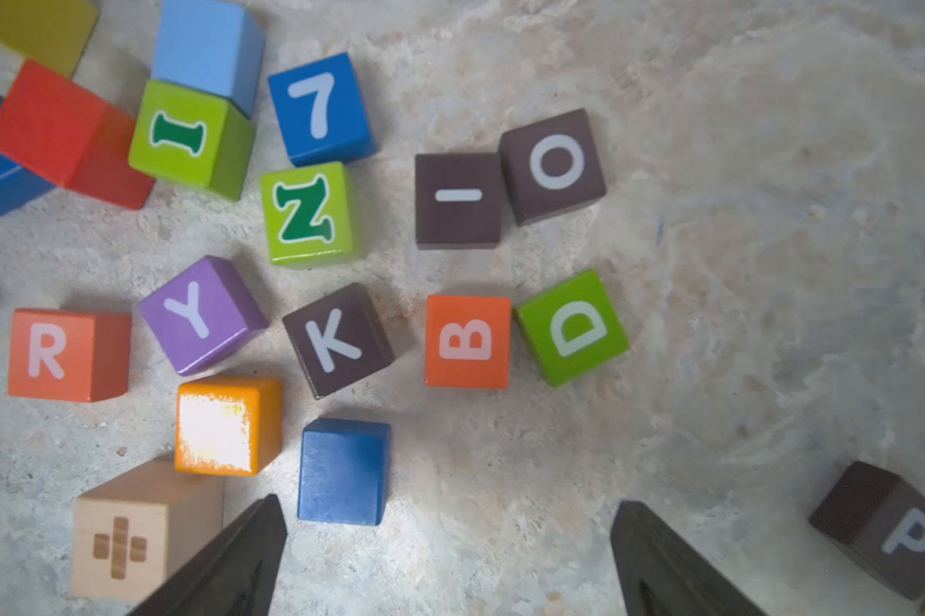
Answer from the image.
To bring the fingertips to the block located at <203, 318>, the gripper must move 0.09 m left, 0.03 m up and 0.05 m forward.
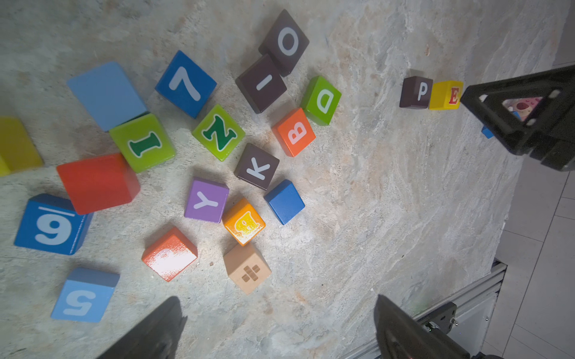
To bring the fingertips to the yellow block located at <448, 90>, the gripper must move 0.20 m right, 0.08 m up and 0.19 m forward.
